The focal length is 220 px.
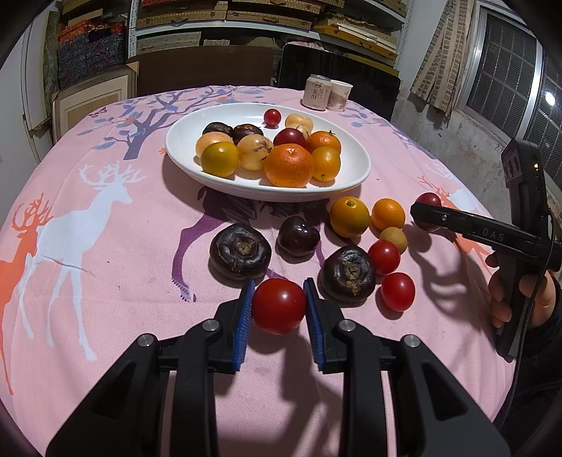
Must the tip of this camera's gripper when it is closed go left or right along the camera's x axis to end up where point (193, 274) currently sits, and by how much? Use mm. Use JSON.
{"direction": "left", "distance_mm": 61}

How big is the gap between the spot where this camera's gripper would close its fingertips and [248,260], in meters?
0.03

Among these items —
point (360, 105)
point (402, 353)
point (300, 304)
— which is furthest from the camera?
point (360, 105)

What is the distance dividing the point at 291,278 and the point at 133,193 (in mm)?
181

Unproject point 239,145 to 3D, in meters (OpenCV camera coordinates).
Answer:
(-0.039, -0.087, 0.204)

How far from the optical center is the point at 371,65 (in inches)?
43.21

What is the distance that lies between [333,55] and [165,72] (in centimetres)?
103.6

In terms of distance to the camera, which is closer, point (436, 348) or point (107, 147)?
point (436, 348)

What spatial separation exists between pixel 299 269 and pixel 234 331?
0.321 ft

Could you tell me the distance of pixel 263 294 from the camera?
10.4 cm

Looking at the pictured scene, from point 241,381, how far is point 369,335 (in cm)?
8.2

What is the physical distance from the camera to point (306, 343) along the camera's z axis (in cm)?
12.5

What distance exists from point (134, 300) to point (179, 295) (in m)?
0.04

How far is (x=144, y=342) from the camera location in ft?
0.20

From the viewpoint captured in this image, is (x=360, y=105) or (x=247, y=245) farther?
(x=360, y=105)

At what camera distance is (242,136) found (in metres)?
0.25

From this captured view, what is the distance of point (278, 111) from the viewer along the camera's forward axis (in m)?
0.32

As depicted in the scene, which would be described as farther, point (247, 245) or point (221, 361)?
point (247, 245)

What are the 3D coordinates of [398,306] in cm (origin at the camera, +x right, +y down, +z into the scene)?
(9.1, 5.7, 13.8)

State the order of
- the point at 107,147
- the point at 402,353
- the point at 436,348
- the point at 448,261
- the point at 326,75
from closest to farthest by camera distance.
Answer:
the point at 402,353 → the point at 436,348 → the point at 448,261 → the point at 107,147 → the point at 326,75

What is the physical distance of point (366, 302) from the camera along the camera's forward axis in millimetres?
153

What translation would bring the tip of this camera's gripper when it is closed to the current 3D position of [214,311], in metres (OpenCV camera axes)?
(-0.042, 0.018, 0.001)

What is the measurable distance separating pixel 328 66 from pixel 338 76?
0.10 m

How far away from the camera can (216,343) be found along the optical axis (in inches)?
2.73

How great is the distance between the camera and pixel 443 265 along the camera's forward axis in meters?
0.19

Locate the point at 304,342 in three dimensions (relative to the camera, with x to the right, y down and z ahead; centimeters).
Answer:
(1.7, 7.2, 12.6)

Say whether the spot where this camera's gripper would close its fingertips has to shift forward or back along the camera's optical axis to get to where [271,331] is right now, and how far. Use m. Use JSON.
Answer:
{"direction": "back", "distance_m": 0.028}
